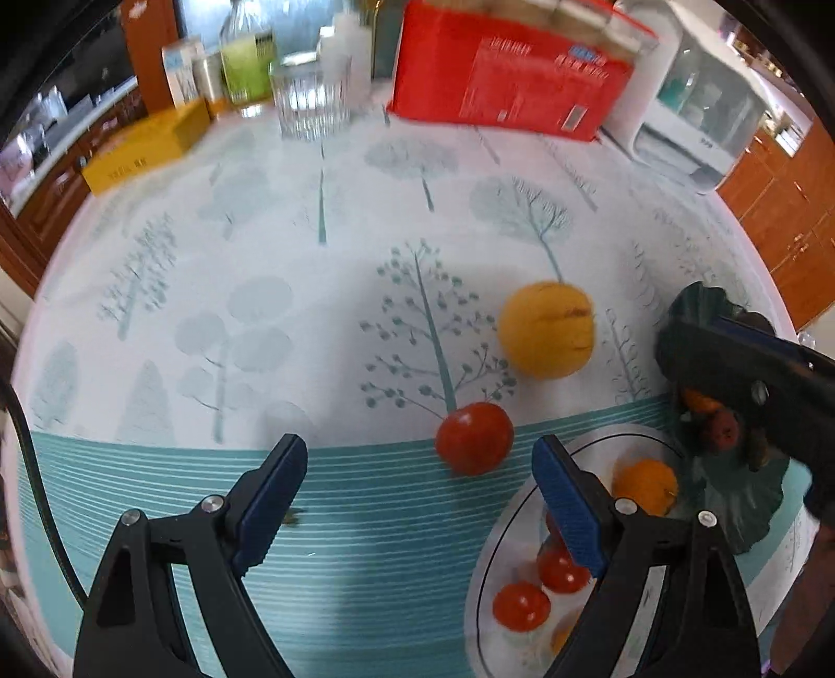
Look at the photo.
To pick up the red tomato, how wide is it across? [cm]
3.6 cm
How much is the distance from the red tomato at (x=474, y=437) to the yellow round fruit at (x=546, y=329)? [cm]
5.8 cm
Distance of the yellow round fruit from the lens? [cm]
13.8 cm
